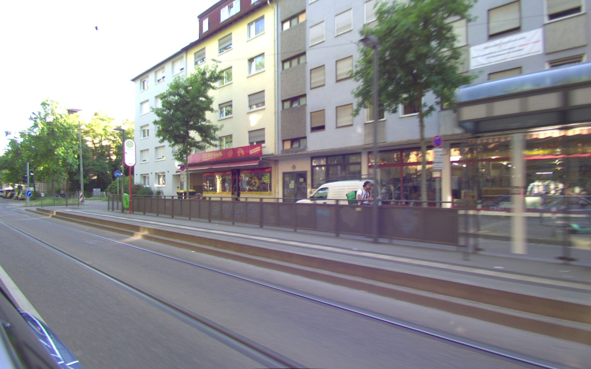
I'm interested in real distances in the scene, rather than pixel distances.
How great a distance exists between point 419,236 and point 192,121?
20.7m

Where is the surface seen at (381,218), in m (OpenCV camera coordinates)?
(2.07, 0.78, 7.03)

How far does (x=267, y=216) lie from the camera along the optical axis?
31.2 ft

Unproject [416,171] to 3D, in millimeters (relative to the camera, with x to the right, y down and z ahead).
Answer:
(9505, -901, 23237)

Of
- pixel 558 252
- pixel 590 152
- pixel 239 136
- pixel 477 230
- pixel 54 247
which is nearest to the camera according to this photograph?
pixel 477 230

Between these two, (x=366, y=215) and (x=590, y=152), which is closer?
(x=366, y=215)

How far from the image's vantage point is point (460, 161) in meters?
14.2

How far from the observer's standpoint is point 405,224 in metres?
6.63

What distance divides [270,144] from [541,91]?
1907 cm

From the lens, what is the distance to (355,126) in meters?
17.8

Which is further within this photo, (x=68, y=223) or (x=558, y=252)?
(x=68, y=223)

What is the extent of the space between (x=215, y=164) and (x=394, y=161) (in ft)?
49.7

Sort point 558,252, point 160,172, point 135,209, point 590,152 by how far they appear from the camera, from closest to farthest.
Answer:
1. point 558,252
2. point 590,152
3. point 135,209
4. point 160,172

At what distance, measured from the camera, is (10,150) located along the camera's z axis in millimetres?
50413

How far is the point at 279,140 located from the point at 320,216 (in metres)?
14.4

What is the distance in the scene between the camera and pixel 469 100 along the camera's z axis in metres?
4.68

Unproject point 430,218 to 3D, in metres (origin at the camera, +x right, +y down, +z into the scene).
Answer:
(2.89, 0.71, 6.38)

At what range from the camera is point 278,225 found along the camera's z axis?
916 cm

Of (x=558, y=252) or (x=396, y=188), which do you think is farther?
(x=396, y=188)

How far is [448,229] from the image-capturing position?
614 cm

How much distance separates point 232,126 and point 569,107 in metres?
23.4

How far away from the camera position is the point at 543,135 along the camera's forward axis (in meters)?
11.1

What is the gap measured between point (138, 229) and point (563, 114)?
1086cm
